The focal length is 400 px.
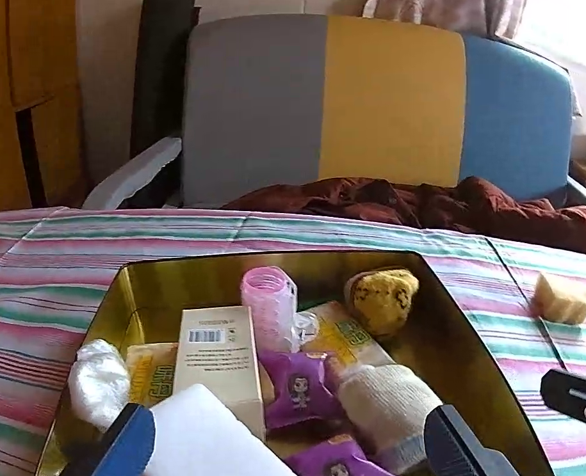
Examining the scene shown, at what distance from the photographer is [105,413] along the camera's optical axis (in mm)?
194

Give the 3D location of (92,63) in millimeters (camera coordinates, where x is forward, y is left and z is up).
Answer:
(1239, 736, 688)

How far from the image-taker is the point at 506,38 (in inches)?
39.54

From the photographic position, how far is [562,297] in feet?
1.146

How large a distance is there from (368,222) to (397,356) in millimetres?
274

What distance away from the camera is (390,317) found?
30.4 centimetres

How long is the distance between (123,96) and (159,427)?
55.84 inches

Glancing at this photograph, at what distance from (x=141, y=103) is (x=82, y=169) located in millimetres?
426

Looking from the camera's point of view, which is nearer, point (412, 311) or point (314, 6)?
point (412, 311)

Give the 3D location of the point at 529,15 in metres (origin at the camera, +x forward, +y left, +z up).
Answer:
(1.108, -0.870, 0.878)

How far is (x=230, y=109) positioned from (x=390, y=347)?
87.8cm

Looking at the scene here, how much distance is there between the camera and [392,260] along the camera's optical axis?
1.194 feet

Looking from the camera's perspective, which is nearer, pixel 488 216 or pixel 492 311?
pixel 492 311

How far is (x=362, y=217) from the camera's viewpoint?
2.405 ft

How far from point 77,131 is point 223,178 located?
2.231ft

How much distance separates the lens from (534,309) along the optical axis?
0.384 m

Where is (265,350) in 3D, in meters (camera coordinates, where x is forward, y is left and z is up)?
(0.290, 0.021, -0.085)

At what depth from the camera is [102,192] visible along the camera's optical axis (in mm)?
713

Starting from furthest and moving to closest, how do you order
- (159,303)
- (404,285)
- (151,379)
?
1. (159,303)
2. (404,285)
3. (151,379)

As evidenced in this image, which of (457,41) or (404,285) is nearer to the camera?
(404,285)

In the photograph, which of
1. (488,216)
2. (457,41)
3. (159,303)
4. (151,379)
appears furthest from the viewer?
(457,41)

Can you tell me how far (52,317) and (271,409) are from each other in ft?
0.857

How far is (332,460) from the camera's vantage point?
186 millimetres
